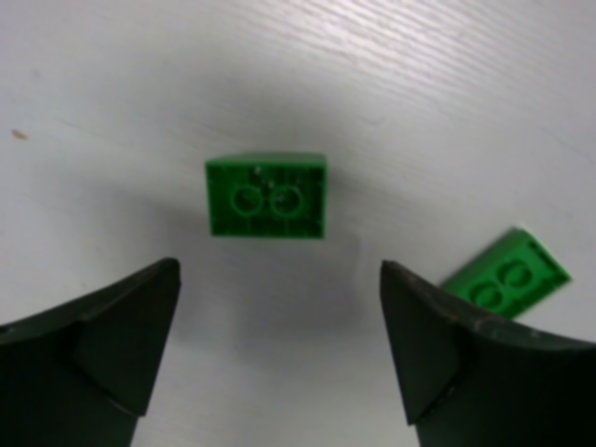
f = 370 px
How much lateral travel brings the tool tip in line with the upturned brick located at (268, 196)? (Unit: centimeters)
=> Close to 0.4 centimetres to the left.
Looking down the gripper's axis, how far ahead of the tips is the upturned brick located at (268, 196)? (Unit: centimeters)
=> That'd be 2.2 centimetres.
